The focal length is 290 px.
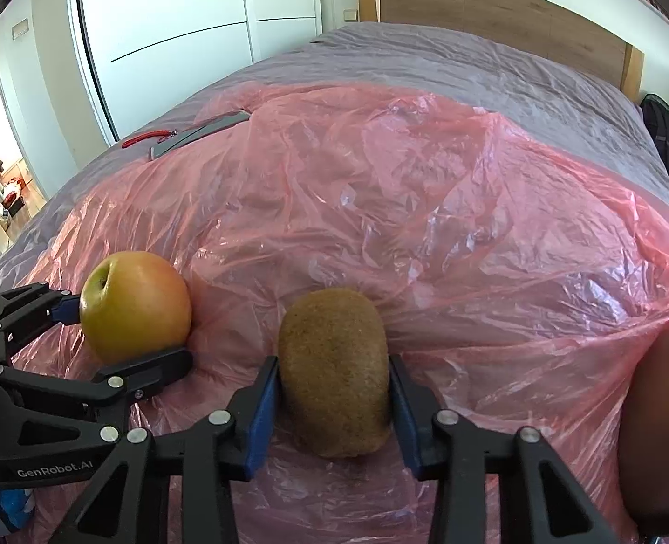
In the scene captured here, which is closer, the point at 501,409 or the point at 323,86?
the point at 501,409

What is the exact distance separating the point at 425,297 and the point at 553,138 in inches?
14.34

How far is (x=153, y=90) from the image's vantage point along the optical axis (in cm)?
64.8

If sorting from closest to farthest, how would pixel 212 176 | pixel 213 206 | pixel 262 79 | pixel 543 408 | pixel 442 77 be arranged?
1. pixel 543 408
2. pixel 213 206
3. pixel 212 176
4. pixel 442 77
5. pixel 262 79

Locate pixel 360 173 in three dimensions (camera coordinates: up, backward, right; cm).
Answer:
(6.5, -18.1, 1.7)

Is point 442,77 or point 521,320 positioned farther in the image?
point 442,77

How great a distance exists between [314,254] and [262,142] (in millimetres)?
139

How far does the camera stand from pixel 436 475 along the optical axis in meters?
0.06

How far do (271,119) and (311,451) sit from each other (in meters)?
0.28

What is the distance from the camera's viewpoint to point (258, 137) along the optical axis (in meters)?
0.23

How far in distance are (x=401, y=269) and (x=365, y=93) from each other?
24.9cm

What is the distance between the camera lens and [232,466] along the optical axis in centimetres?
5.8

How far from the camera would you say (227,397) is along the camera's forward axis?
4.31 inches

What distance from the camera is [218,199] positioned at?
18.3 cm

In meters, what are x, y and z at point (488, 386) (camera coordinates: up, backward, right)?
(-0.046, -0.099, 0.063)

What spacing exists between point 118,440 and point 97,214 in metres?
0.25

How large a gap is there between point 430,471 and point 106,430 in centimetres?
9.9

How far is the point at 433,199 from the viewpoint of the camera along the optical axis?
0.16 m

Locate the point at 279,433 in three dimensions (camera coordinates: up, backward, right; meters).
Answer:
(-0.063, -0.099, -0.022)

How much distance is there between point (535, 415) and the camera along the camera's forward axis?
8.8 centimetres

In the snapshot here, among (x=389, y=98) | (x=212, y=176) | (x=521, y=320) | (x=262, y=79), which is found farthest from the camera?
(x=262, y=79)

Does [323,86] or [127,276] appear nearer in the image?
[127,276]

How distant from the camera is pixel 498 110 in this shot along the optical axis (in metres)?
0.32
